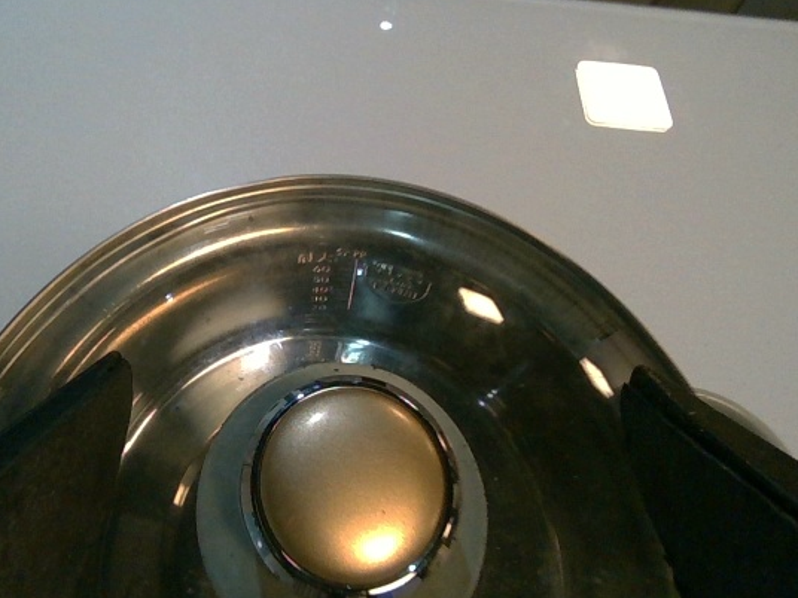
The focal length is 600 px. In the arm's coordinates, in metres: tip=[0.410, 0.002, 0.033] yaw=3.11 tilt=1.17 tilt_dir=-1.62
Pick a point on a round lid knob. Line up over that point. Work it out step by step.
Round lid knob: at (352, 484)
Going straight down, the gripper lands at: (361, 414)
Gap right in the image: about -0.002 m
Gap up in the image: about -0.012 m
Image right, in the arm's axes = (cos(yaw), sin(yaw)) = (cos(3.11), sin(3.11)) = (-1.000, 0.032)
Image up, in the arm's axes = (-sin(yaw), cos(yaw)) = (-0.032, -1.000)
Move = gap right * image right + gap up * image up = -0.002 * (-1.000, 0.032) + (-0.012) * (-0.032, -1.000) = (0.002, 0.012) m
Goal = tip + move = (0.410, 0.002) + (0.002, 0.012) = (0.412, 0.014) m
Length of the move = sqrt(0.002^2 + 0.012^2) = 0.012 m
Lined up to begin with (within 0.02 m)? 0.012 < 0.02, so yes
